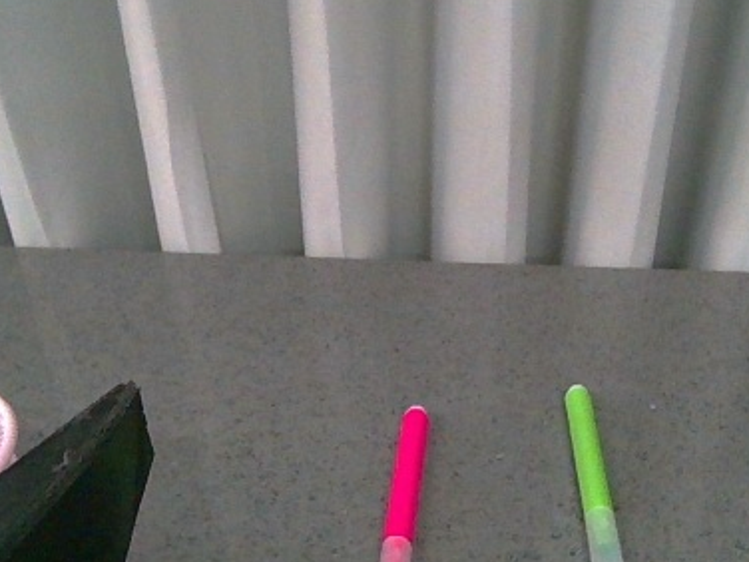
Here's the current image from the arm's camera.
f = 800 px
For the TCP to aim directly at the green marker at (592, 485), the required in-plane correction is 98 millimeters to the right and 262 millimeters down.
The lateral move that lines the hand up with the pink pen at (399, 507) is 7 millimeters to the left.
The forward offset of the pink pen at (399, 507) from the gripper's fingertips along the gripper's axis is 211 millimeters.
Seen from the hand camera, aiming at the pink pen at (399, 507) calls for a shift down.
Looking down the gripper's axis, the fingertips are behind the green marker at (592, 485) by 226 millimeters.
